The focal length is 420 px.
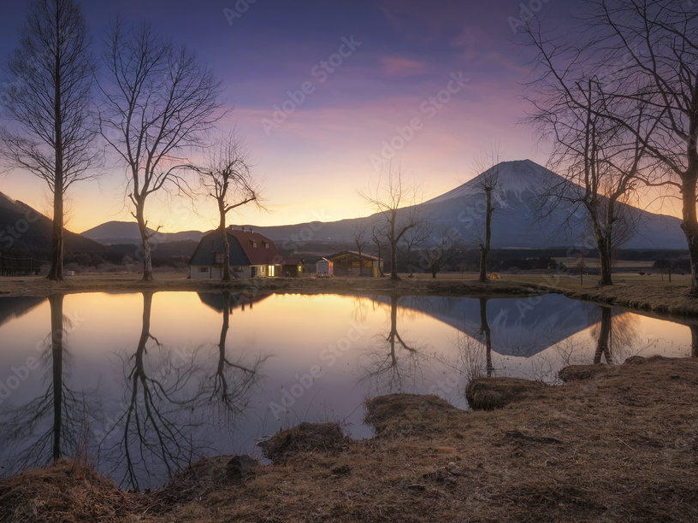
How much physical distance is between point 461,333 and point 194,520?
11411 millimetres

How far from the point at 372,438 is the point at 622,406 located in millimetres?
3474

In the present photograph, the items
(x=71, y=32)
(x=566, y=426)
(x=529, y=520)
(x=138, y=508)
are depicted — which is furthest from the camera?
(x=71, y=32)

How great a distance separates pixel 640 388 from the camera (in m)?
6.59

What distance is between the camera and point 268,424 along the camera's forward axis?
20.6 ft

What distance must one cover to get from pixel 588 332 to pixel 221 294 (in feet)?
65.6

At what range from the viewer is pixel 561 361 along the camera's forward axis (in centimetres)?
1024

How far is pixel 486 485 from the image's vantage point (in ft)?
12.0

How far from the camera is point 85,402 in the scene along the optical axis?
23.3 ft

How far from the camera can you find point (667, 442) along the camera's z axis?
4.38 metres

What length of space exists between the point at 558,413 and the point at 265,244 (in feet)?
169

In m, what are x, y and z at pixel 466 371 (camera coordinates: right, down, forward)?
(2.57, 2.40, 9.19)

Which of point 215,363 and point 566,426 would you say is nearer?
point 566,426

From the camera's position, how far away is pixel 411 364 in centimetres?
998

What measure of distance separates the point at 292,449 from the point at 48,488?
244 cm

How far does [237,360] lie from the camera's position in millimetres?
9936

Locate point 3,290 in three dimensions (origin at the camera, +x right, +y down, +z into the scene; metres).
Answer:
(-17.69, 1.47, 22.28)

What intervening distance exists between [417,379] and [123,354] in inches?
274

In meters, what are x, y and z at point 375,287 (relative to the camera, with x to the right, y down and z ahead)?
(2.03, 2.00, 32.29)

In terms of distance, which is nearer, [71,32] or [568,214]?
[568,214]

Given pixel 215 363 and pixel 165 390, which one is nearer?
pixel 165 390

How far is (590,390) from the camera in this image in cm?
675

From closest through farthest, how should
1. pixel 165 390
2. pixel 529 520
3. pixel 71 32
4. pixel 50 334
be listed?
pixel 529 520 → pixel 165 390 → pixel 50 334 → pixel 71 32
